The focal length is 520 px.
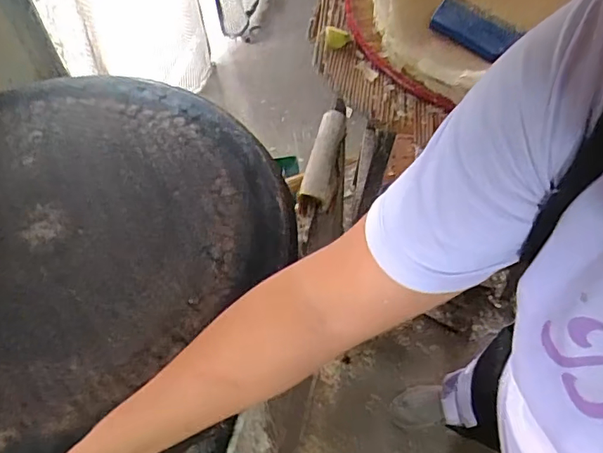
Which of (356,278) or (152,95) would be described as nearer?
(356,278)

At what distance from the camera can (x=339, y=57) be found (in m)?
0.949

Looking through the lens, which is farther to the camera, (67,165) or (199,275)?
(67,165)

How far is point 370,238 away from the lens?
315mm

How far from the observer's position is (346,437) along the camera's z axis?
4.074 ft

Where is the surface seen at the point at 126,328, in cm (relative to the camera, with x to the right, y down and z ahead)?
(-20.2, 11.7, 59.6)

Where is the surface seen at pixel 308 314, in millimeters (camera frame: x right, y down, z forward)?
(5, 63, 369)

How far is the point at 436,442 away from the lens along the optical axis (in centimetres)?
122.9

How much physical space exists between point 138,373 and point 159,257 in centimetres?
14.4

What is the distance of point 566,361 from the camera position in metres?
0.257

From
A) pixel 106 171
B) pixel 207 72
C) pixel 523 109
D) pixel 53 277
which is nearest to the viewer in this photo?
pixel 523 109

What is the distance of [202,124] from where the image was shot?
77.3cm

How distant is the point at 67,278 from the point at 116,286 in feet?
0.222

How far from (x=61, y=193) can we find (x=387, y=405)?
2.988 feet

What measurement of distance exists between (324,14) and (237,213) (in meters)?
0.591

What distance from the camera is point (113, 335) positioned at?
0.593 metres

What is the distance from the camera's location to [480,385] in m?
0.843

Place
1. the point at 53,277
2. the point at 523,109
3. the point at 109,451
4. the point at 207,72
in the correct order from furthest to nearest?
the point at 207,72, the point at 53,277, the point at 109,451, the point at 523,109

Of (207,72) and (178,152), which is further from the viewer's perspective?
(207,72)

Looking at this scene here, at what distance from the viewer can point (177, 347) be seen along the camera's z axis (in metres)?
0.591

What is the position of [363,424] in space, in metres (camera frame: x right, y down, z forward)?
(0.150, 0.478, 1.251)

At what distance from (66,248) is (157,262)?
12.2cm

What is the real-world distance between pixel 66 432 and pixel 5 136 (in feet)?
1.397
